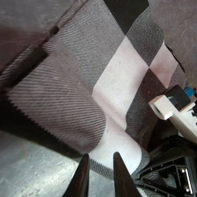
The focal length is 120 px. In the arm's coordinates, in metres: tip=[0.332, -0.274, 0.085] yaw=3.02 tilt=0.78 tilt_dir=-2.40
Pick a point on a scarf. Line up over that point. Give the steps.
Scarf: at (81, 71)
Where the gripper would land: (73, 138)
Error right in the picture ~ 0.007 m
Error up in the picture ~ 0.085 m
Picture right, in the arm's axes = (cos(yaw), sin(yaw)) = (cos(3.02), sin(3.02)) = (-0.993, 0.121)
Picture up, in the arm's axes = (-sin(yaw), cos(yaw)) = (-0.121, -0.993)
Move = error right * picture right + error up * picture up = 0.007 * (-0.993, 0.121) + 0.085 * (-0.121, -0.993) = (-0.017, -0.084) m
New position = tip + move = (0.332, -0.274) + (-0.017, -0.084) = (0.315, -0.358) m
Length of the move = sqrt((-0.017)**2 + (-0.084)**2) = 0.086 m
Lined up before the move (within 0.02 m)? 0.086 >= 0.02, so no
